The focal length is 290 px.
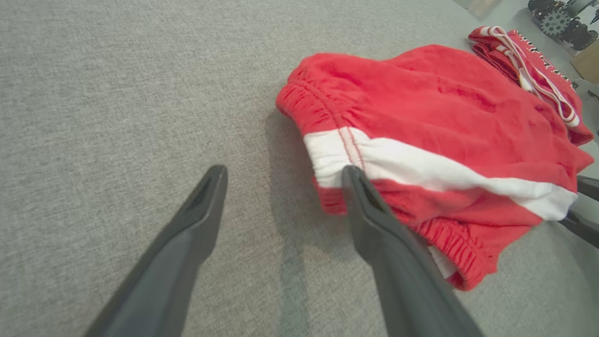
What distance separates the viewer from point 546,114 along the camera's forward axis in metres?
0.28

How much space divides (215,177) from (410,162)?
0.07 meters

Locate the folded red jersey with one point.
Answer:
(545, 67)

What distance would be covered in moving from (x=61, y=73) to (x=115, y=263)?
0.10m

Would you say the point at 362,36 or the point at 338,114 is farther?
the point at 362,36

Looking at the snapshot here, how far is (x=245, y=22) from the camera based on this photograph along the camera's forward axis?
21.6 centimetres

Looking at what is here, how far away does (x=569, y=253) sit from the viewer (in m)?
0.26

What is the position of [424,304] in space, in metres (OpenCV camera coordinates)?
(0.027, 0.029, 0.064)

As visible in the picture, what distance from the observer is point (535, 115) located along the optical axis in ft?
0.83

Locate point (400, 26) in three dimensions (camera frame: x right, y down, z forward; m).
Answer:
(0.117, -0.165, 0.332)

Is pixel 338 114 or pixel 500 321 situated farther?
pixel 500 321

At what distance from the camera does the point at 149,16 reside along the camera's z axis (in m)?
0.18

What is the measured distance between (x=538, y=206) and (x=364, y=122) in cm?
16.2

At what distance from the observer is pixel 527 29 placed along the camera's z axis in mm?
2506

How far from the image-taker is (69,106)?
12.8 cm

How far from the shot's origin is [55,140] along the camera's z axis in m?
0.12

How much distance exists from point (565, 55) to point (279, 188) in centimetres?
337.1
